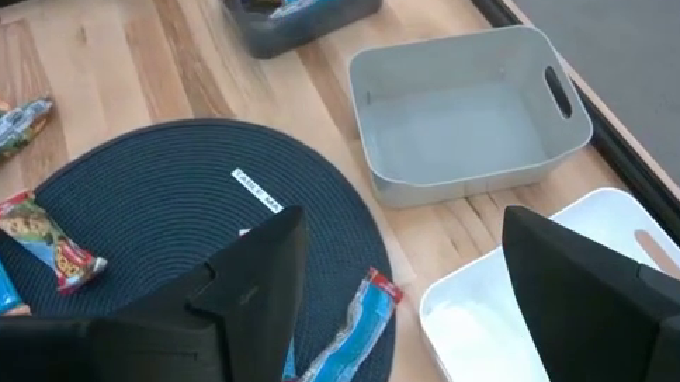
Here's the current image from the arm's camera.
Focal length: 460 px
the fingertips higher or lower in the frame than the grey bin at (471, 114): lower
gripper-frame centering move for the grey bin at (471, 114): right: 103 millimeters, then down: 83 millimeters
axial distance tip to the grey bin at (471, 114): 365 millimeters
